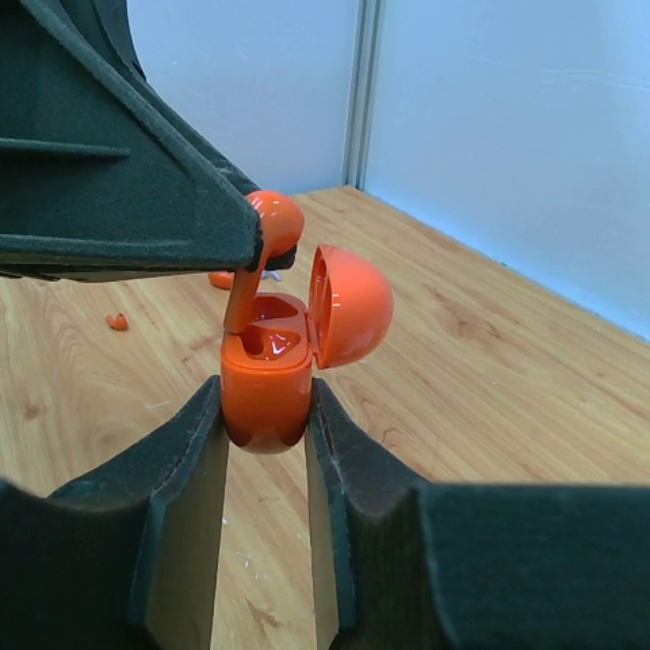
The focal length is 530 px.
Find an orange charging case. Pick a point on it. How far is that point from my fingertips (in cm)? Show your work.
Where the fingertips would meet: pixel (268, 391), depth ≈ 14.9 cm
Orange charging case: pixel (266, 358), depth ≈ 11.2 cm
Forward = object depth - fingertip depth = 11.2 - 14.9 = -3.7 cm
Right of the fingertips ≈ 0.1 cm
Down from the fingertips ≈ -1.2 cm
Total distance = sqrt(forward^2 + right^2 + down^2) = sqrt((-3.7)^2 + 0.1^2 + (-1.2)^2) = 3.9 cm
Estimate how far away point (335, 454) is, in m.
0.09
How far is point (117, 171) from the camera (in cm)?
11.5
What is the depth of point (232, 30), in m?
0.74
